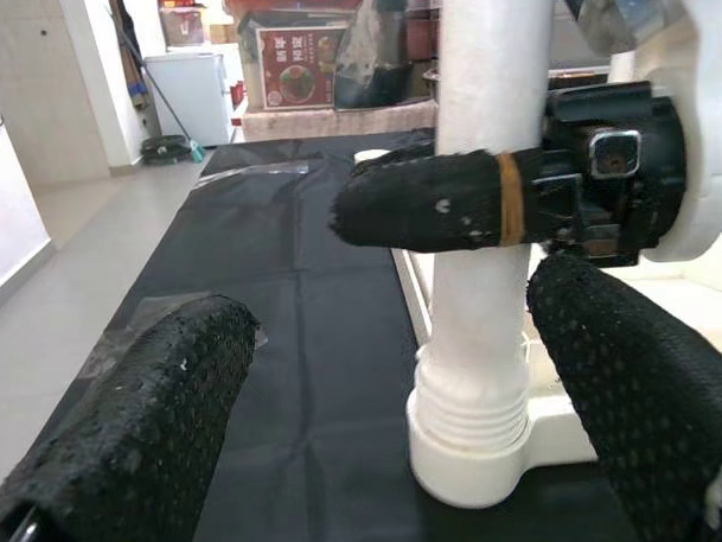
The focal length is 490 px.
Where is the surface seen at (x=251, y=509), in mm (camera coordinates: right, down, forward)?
(-48, 104, 212)

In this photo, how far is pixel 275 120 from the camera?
1087mm

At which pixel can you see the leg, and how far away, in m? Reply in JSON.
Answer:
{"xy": [487, 89], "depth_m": 0.142}

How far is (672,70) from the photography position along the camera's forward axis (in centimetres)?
13.3

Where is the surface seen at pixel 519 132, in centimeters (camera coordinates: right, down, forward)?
(4.8, -4.2, 14.4)

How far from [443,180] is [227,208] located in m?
0.46

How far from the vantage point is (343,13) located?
1.05 m

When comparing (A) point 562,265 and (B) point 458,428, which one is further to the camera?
(B) point 458,428

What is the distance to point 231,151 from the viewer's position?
798mm

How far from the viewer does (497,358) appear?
0.621 feet

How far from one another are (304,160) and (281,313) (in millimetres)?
411

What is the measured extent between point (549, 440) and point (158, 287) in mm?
319

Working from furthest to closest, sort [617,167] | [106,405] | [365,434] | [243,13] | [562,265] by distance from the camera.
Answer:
[243,13] > [365,434] > [617,167] > [562,265] > [106,405]

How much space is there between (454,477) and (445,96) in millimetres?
151

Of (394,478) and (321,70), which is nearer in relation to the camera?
(394,478)

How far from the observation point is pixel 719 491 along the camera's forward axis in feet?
0.18

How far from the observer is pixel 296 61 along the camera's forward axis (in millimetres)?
1072

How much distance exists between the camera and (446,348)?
19.5 cm
